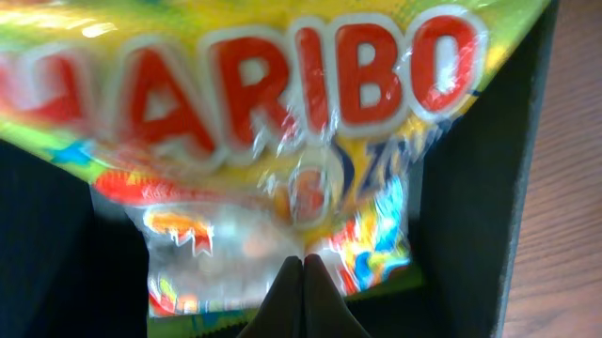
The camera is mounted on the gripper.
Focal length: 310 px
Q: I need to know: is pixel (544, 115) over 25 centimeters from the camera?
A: no
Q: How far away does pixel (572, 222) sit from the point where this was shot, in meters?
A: 0.178
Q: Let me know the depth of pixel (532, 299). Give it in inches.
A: 7.5
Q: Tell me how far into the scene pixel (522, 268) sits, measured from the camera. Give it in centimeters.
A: 18.6
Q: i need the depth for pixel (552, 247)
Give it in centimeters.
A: 18.2
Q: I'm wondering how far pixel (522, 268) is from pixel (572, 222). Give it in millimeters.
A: 39
